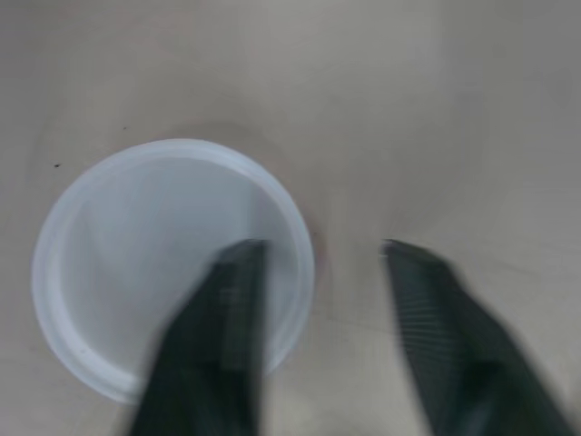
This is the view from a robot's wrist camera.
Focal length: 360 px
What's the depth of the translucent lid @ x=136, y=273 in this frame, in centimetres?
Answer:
9.8 cm
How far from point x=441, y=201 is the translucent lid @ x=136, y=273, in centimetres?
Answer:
8.7 cm
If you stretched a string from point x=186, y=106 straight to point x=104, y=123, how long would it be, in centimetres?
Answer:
2.2 cm
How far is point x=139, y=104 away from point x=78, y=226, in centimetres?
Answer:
3.6 cm
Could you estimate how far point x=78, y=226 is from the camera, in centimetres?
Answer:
9.3 cm
